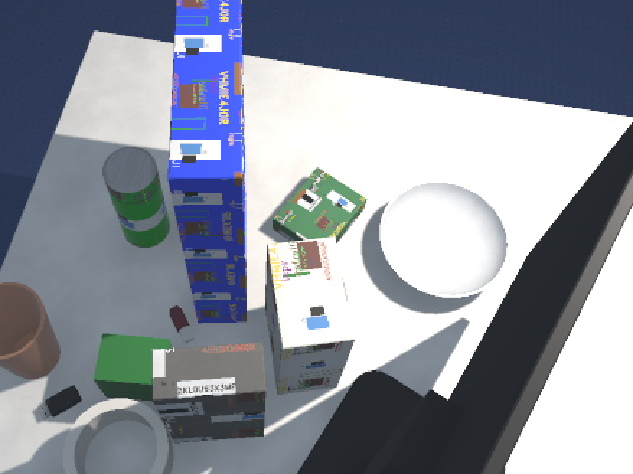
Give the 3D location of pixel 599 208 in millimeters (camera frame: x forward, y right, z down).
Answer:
(434, 164, -17)

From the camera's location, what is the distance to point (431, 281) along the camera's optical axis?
819 mm

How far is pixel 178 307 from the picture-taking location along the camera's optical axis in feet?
2.56

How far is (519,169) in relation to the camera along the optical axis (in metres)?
0.90

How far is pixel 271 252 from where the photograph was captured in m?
0.65

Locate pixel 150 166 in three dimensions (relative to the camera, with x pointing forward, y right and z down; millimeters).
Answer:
(711, -163, -69)

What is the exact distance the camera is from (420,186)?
84.2 cm

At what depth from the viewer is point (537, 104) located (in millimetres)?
946

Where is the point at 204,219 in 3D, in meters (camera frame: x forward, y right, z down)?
(0.569, -0.088, -0.014)

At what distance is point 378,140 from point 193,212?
1.309 feet

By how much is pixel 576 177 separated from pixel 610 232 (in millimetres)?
554

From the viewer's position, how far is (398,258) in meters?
0.82

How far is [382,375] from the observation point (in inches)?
30.09

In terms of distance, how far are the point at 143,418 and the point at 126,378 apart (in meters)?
0.04

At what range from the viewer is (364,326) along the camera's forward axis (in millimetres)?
797
